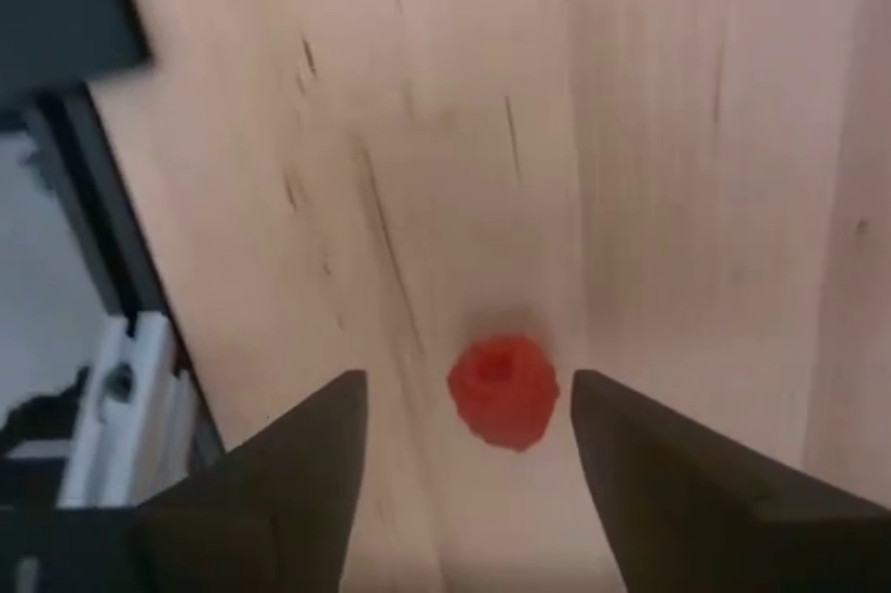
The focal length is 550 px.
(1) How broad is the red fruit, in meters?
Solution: 0.023 metres
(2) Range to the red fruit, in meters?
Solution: 0.117 metres
